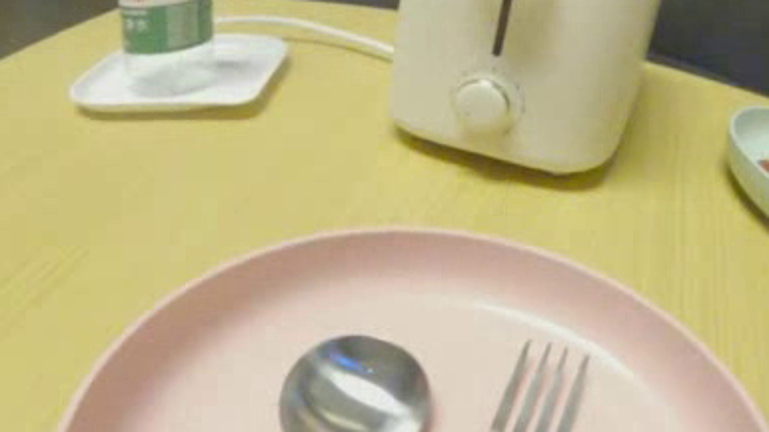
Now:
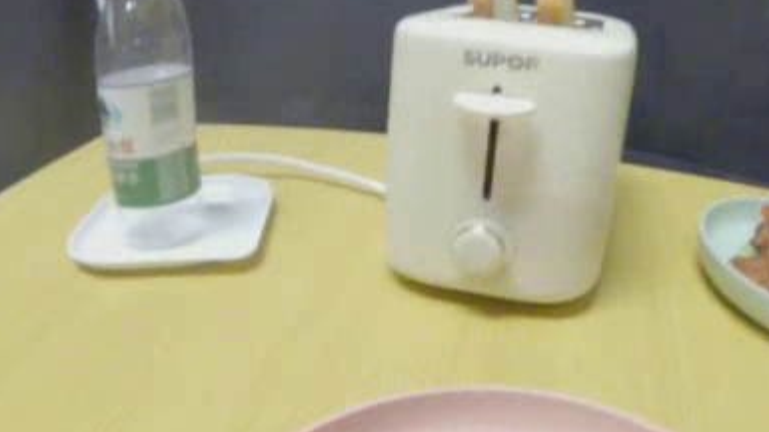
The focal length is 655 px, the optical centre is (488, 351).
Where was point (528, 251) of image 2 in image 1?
[536, 111]
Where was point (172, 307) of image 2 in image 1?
[160, 150]
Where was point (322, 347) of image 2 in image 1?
[304, 194]
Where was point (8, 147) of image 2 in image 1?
[38, 16]
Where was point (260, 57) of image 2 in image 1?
out of view
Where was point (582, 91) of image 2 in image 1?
out of view
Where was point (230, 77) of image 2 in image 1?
out of view
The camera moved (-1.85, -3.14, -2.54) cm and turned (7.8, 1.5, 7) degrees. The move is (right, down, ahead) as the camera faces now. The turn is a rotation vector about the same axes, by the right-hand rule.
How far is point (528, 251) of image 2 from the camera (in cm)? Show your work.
Match in image 1: (536, 111)
Lens distortion: too large to triangulate
Depth ≈ 34.8 cm
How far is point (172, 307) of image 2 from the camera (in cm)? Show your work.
Match in image 1: (160, 150)
Lens distortion: too large to triangulate
Depth ≈ 35.2 cm
